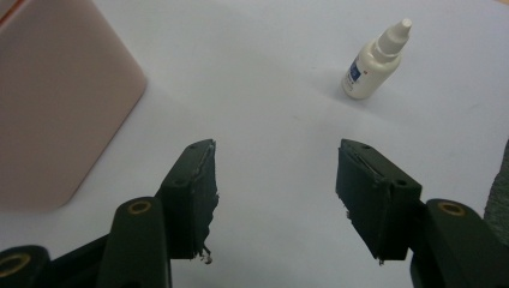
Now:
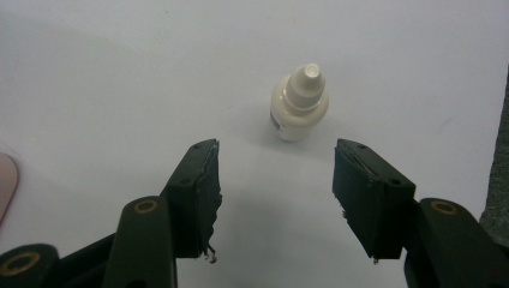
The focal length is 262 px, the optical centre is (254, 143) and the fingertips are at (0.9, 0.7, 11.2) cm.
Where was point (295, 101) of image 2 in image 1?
[385, 47]
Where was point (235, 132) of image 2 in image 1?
[315, 87]
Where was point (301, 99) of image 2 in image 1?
[392, 45]
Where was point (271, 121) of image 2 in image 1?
[349, 76]
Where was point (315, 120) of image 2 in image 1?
[391, 70]
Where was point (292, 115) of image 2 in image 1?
[376, 62]
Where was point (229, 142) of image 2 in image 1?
[307, 95]
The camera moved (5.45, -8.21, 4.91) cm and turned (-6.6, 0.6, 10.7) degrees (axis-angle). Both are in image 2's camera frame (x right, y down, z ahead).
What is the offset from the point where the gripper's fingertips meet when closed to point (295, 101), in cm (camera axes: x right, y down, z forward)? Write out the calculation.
In image 1: (385, 47)
Lens distortion: small
With the camera's turn undone = (385, 47) rotated by (6.6, -0.6, -10.7) degrees = (365, -12)
Disparity in y = -12 - 101 = -113 px
Pixels from centre = -12 - 143 = -155 px
Depth = (focal length * move down - pixels from centre * move ahead) / disparity = (262 * (-8.21) - (-155) * 4.91) / (-113) = (-2151.02 - (-761.05)) / (-113) = -1389.97 / (-113) = 12.3 cm
Right of the camera = (x - centre x) * depth / focal length = (295 - 254) * 12.3 / 262 = 1.9 cm
Down from the camera = (y - centre y) * depth / focal length = (101 - 143) * 12.3 / 262 = -2.0 cm
Offset = (right, down, depth) - fingertips = (1.9, -2.0, 12.3) - (0.9, 0.7, 11.2) = (1.0, -2.7, 1.1) cm
Is that point where the fingertips would close? no
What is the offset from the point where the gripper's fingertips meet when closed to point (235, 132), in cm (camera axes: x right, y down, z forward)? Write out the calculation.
In image 1: (315, 87)
Lens distortion: small
With the camera's turn undone = (315, 87) rotated by (6.6, -0.6, -10.7) degrees = (299, 44)
Disparity in y = 44 - 132 = -88 px
Pixels from centre = 44 - 143 = -99 px
Depth = (focal length * move down - pixels from centre * move ahead) / disparity = (262 * (-8.21) - (-99) * 4.91) / (-88) = (-2151.02 - (-486.09)) / (-88) = -1664.93 / (-88) = 18.9 cm
Right of the camera = (x - centre x) * depth / focal length = (235 - 254) * 18.9 / 262 = -1.4 cm
Down from the camera = (y - centre y) * depth / focal length = (132 - 143) * 18.9 / 262 = -0.8 cm
Offset = (right, down, depth) - fingertips = (-1.4, -0.8, 18.9) - (0.9, 0.7, 11.2) = (-2.3, -1.5, 7.7) cm
Is that point where the fingertips would close? no
